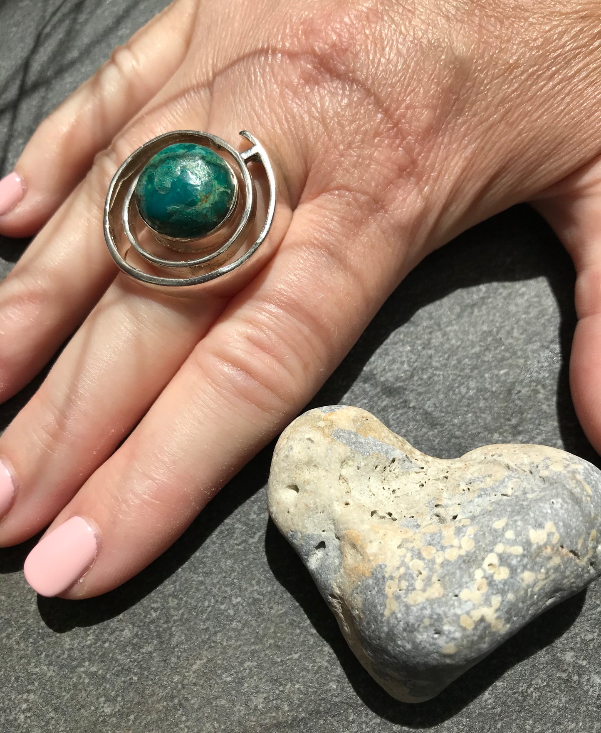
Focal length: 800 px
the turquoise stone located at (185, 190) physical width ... 17 mm
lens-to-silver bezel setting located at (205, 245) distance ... 141 mm
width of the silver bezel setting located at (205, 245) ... 32 mm
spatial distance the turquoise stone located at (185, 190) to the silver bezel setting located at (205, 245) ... 12 mm
